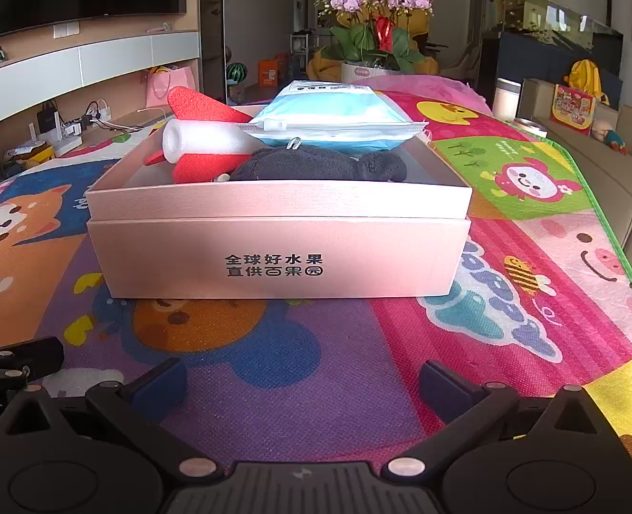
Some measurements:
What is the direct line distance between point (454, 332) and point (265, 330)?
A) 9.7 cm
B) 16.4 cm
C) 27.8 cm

A

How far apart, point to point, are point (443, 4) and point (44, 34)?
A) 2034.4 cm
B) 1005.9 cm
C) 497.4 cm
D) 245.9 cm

C

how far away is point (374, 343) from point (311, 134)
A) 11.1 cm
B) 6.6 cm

A

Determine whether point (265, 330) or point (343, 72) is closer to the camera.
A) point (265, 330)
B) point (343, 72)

A

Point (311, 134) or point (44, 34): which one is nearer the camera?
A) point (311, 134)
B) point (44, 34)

A

